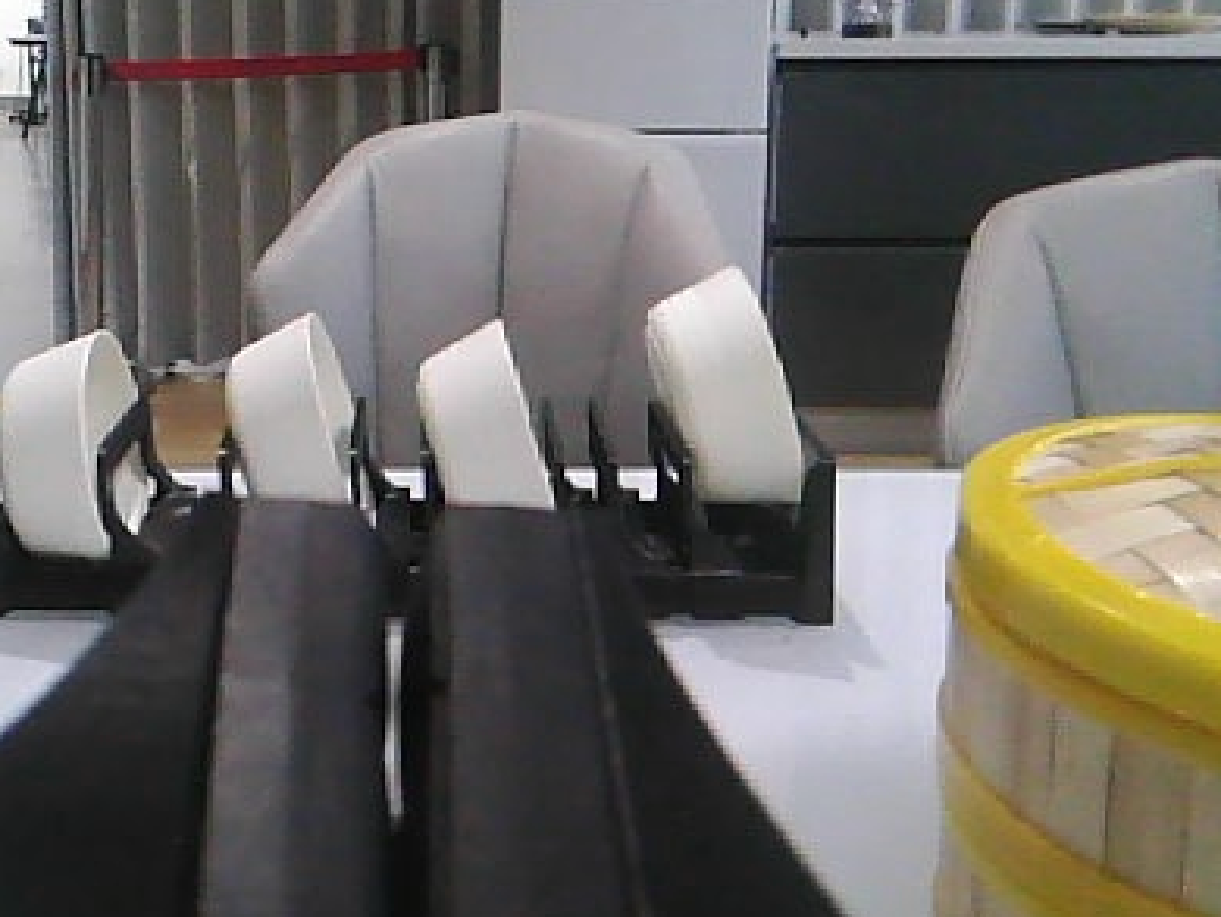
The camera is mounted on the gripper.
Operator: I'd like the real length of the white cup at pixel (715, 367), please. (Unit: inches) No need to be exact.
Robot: 4 inches
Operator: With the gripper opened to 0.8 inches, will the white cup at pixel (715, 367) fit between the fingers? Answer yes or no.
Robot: No
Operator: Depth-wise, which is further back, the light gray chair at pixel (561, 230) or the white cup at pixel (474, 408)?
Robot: The light gray chair
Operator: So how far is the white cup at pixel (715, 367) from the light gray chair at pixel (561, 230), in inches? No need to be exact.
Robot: 36 inches
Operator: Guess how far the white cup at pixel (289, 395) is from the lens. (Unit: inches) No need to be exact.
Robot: 28 inches
